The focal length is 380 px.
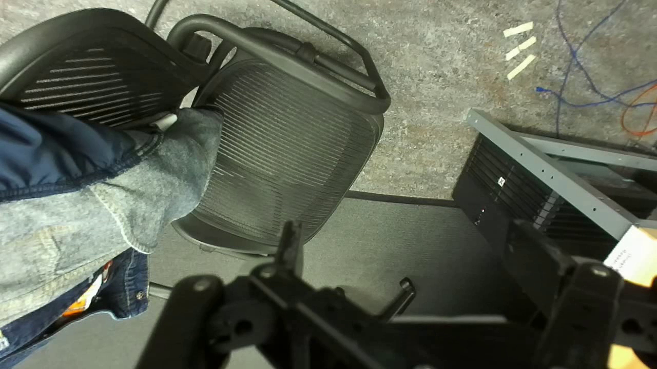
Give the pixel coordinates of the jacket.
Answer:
(149, 179)

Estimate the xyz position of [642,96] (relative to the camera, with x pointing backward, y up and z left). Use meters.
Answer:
(-1.516, 0.360, -1.255)

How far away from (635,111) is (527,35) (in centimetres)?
65.0

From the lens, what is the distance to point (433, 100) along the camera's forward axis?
54.94 inches

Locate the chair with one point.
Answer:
[292, 148]

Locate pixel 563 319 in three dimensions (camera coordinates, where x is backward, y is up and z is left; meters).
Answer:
(-0.087, -0.031, -0.054)

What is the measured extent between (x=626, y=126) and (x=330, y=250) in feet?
4.471

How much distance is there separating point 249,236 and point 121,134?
2.131ft

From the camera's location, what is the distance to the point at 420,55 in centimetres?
130.2

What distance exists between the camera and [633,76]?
1464mm

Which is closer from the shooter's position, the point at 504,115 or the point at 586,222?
the point at 586,222

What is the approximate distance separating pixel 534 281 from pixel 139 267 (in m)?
0.777

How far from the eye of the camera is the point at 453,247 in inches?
70.77

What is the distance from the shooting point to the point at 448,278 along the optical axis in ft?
6.243

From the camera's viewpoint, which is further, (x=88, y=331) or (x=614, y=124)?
(x=88, y=331)

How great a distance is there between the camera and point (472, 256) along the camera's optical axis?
1848mm

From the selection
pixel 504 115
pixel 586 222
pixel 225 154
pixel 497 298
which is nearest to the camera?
pixel 225 154

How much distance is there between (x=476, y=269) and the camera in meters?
1.897

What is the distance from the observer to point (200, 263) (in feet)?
5.360
